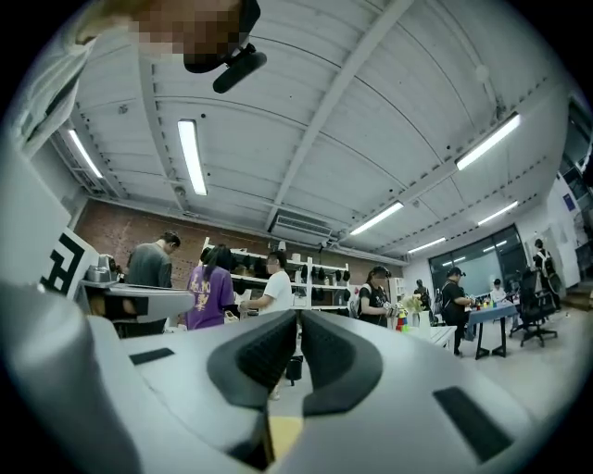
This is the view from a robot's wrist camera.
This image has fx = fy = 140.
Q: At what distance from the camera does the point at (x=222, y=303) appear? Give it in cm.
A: 100.4 centimetres
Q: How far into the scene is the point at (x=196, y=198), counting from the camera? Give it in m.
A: 2.588 metres
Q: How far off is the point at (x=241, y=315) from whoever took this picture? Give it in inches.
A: 78.1 inches
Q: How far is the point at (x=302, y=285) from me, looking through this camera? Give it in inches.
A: 101.5 inches
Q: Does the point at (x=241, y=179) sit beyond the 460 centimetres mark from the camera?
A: nope
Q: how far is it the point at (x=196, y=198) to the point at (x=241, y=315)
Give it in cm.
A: 255.9 centimetres
